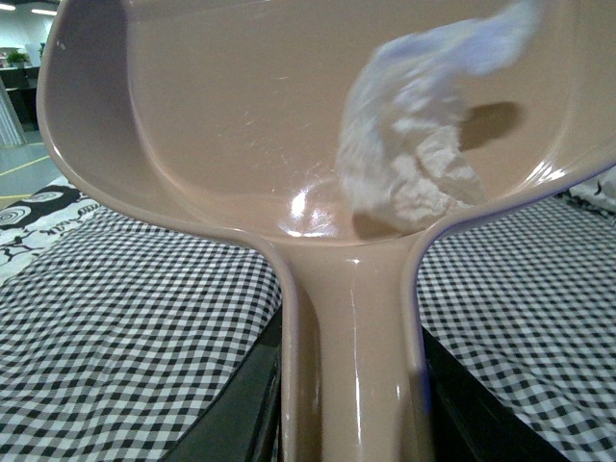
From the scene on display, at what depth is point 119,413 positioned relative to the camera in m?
0.412

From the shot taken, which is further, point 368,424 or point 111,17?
point 111,17

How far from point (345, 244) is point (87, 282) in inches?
25.82

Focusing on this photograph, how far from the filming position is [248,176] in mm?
169

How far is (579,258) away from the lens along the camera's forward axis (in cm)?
75.0

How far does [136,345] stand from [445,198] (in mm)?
491

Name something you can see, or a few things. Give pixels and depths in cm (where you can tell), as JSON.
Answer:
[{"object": "pale dustpan", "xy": [221, 116], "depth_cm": 17.9}, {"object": "trash", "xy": [410, 155]}]

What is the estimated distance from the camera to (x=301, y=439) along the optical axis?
71 millimetres

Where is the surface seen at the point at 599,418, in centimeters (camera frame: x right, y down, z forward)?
(33.1, 20.7, 43.3)

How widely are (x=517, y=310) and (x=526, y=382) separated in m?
0.160

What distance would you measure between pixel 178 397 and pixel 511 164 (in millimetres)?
416

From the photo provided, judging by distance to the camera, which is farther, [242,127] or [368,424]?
[242,127]

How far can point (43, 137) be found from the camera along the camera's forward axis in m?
0.141

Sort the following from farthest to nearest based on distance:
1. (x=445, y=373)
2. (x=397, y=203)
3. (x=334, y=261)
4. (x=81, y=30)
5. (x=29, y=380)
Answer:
(x=29, y=380), (x=81, y=30), (x=397, y=203), (x=334, y=261), (x=445, y=373)

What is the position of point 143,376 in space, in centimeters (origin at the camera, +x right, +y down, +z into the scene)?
(-19.7, 16.9, 45.9)

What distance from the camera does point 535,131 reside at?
0.146m

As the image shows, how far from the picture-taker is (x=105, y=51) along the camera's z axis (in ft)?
0.590

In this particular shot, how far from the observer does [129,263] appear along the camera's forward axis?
71.2cm
